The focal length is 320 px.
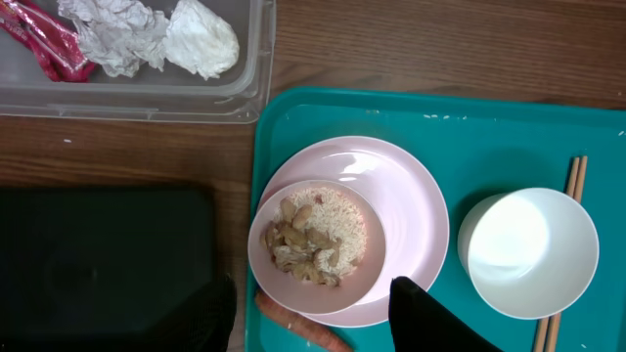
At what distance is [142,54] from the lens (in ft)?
0.909

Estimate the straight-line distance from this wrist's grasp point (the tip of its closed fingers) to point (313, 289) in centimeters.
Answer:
21.6

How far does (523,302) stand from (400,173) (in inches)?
6.77

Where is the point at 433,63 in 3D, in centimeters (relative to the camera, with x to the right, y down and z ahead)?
(11.9, -11.4, 31.6)

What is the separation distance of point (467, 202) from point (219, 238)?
0.256 meters

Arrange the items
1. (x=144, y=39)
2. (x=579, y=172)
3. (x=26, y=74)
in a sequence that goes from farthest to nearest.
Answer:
(x=579, y=172) > (x=26, y=74) > (x=144, y=39)

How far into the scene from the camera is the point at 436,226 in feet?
1.013

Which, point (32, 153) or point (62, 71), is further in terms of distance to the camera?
point (32, 153)

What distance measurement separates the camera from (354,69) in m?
0.315

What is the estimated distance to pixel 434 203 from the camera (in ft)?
0.999

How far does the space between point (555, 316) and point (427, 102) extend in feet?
0.872

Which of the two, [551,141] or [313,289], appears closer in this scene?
[313,289]

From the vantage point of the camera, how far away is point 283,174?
299mm

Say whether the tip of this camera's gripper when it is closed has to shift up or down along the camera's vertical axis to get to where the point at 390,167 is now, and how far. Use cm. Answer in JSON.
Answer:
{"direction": "up", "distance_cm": 4.3}

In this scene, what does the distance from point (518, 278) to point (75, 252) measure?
1.480 ft

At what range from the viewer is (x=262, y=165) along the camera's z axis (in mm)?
308

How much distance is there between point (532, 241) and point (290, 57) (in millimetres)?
308

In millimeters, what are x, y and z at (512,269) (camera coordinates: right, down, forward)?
(205, 96, 327)

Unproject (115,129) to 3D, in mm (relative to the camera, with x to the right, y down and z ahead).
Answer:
(-197, -47, 313)

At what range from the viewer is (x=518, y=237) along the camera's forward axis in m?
0.324

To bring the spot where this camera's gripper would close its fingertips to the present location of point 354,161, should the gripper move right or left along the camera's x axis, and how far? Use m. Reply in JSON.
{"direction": "right", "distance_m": 0.040}

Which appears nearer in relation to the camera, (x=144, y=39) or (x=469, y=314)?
(x=144, y=39)

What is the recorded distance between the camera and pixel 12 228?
12.29 inches

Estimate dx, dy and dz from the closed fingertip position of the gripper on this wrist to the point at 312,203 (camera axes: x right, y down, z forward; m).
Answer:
(-0.001, -0.008, 0.206)

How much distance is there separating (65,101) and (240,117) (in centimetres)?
16.9

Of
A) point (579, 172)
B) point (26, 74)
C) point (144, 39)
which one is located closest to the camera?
point (144, 39)

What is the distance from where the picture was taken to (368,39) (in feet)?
1.027
